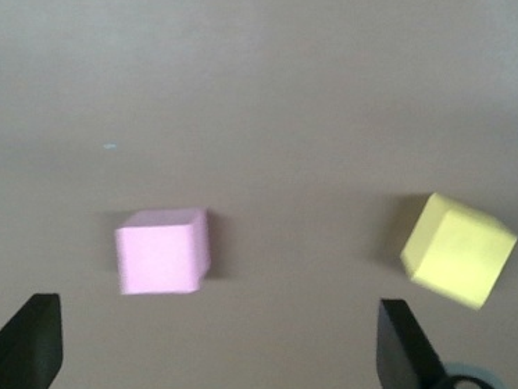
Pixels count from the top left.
**Panning a tight window horizontally from the yellow cube at pixel (458, 249) toward the pink block at pixel (161, 242): is that a pan to the left or right?**
left

**Looking from the camera, where would a wedge on the yellow cube at pixel (458, 249) stop it from drifting sideways into the pink block at pixel (161, 242), left or right?**
left

